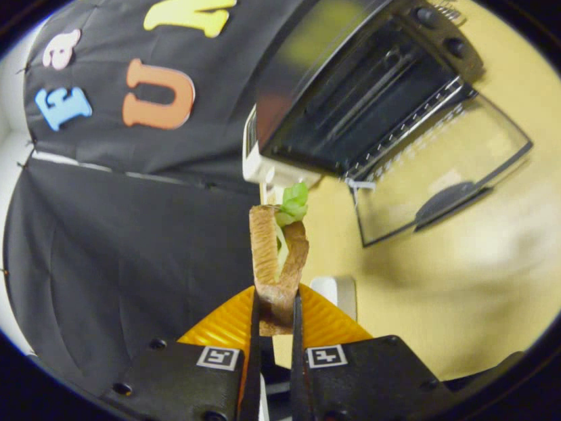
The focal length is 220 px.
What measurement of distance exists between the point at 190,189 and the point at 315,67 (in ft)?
2.738

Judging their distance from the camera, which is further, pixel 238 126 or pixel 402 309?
pixel 238 126

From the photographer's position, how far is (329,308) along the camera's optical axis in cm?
10.6

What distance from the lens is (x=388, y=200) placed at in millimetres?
325

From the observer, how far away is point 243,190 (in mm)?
944

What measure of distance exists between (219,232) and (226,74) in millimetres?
697

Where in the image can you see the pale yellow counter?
[513, 239]

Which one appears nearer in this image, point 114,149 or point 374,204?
point 374,204

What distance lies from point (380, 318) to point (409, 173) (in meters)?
0.265

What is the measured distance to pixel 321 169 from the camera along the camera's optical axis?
1.168 ft

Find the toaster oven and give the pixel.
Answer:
(358, 91)

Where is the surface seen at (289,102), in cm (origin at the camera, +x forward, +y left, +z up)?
(23.1, -1.1, 14.8)

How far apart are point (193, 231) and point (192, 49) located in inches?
30.72

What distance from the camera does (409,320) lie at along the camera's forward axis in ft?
0.761

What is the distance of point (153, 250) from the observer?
756mm

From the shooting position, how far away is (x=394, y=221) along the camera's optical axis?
0.310m

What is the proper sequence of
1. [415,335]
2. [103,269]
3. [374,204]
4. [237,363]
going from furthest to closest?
1. [103,269]
2. [374,204]
3. [415,335]
4. [237,363]

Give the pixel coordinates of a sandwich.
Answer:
[277, 260]

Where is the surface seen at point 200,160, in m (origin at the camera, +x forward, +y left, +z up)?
(0.786, 0.310, 0.223)

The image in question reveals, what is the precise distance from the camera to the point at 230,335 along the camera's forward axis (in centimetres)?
8.0
